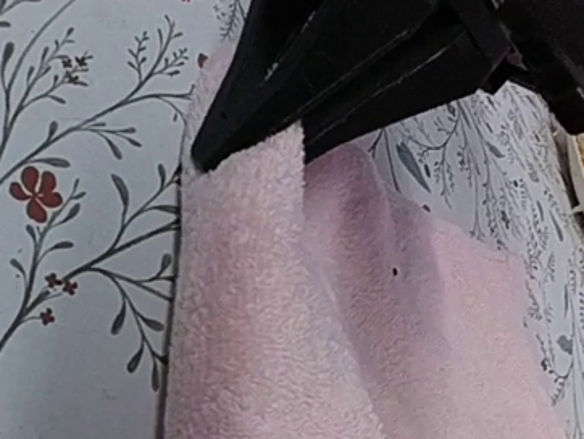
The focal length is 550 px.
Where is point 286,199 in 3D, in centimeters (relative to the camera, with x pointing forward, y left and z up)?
(13.8, 0.1, 0.5)

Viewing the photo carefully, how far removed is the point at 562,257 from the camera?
1.496 ft

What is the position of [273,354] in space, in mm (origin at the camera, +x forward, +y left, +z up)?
(118, 4, -29)

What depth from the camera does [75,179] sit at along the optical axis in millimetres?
154

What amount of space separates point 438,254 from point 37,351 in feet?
0.663

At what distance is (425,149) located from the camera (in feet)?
1.071

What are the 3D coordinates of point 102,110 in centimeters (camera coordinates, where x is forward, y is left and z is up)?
(17.1, 6.2, 3.6)

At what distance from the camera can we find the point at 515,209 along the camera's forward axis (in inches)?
16.01

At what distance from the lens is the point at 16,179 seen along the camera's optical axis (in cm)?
14.1

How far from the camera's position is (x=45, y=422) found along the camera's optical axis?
0.121 metres

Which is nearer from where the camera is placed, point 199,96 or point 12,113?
point 12,113

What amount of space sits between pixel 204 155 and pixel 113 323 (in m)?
0.053

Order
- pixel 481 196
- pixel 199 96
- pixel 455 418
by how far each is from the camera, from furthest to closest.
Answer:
1. pixel 481 196
2. pixel 455 418
3. pixel 199 96

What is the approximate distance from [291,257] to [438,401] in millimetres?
132

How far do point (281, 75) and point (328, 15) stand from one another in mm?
20

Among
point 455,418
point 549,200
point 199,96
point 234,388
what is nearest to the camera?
point 234,388

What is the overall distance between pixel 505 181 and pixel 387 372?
261mm

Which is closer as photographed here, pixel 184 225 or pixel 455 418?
pixel 184 225

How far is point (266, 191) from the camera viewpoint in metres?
0.138

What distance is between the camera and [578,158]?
1.740ft

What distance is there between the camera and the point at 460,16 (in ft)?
0.428

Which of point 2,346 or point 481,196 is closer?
point 2,346

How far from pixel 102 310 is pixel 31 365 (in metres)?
0.027
